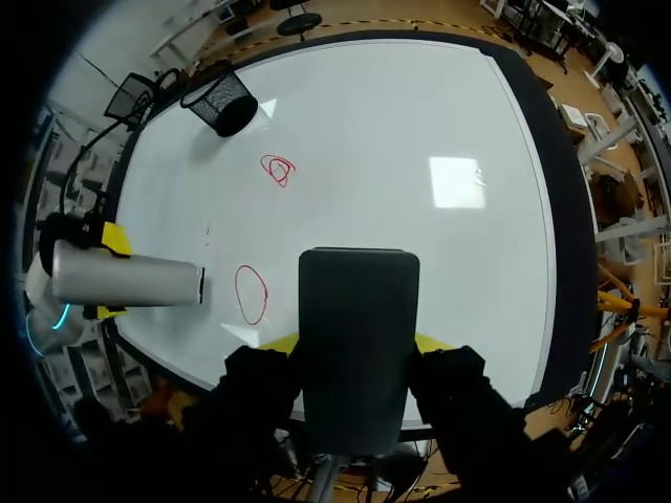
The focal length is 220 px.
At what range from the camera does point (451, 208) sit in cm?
21.4

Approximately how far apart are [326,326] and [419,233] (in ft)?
0.522

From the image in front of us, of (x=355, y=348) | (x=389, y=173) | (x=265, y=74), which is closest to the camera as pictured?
(x=355, y=348)

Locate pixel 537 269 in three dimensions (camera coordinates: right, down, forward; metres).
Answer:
(0.220, 0.021, 0.191)

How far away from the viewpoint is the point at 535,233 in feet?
0.639

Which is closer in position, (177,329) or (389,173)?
(389,173)

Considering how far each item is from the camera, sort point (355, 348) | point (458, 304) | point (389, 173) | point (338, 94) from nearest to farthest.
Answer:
point (355, 348) → point (458, 304) → point (389, 173) → point (338, 94)

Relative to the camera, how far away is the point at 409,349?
8.9 centimetres

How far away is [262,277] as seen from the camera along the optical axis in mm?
237

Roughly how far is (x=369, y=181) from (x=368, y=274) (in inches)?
6.46

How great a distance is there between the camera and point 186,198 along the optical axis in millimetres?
270

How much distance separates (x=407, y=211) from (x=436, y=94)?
181 millimetres

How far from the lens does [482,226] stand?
20.7 centimetres

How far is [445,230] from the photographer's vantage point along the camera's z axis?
0.213 meters

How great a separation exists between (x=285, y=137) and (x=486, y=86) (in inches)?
12.36

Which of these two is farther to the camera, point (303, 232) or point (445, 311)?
point (303, 232)

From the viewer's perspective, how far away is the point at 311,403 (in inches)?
3.47

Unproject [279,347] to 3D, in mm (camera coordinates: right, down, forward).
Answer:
(-33, 44, 92)

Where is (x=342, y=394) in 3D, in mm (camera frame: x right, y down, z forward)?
(-4, 66, 87)

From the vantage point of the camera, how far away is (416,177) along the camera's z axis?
22.2 centimetres

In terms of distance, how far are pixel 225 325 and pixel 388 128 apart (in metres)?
0.318

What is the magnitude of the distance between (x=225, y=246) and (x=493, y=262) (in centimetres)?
31.6

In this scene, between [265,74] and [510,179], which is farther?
[265,74]
